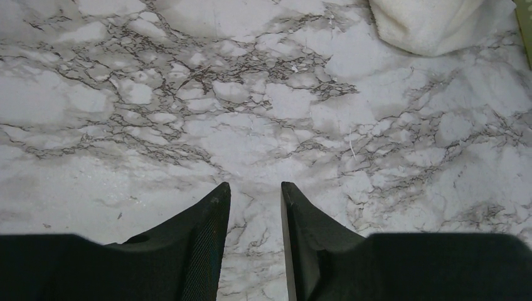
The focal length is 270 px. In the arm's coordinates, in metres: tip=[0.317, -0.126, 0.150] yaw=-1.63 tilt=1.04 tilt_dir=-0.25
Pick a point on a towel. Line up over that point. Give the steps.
Towel: at (431, 27)
Spot straight below the gripper: (216, 189)
Gap right in the image ≈ 0.277 m
Gap up in the image ≈ 0.217 m
Image right, in the arm's axes = (cos(yaw), sin(yaw)) = (cos(-1.63), sin(-1.63)) = (-0.059, -0.998)
Image up, in the arm's axes = (-sin(yaw), cos(yaw)) = (0.998, -0.059)
Move = gap right · image right + gap up · image up = 0.277 · (-0.059, -0.998) + 0.217 · (0.998, -0.059) = (0.200, -0.289) m
Goal = tip + move = (0.317, -0.126) + (0.200, -0.289) = (0.517, -0.415) m
Distance to move = √(0.200² + (-0.289)²) = 0.351 m
Lined up already (within 0.02 m)? 0.351 ≥ 0.02, so no
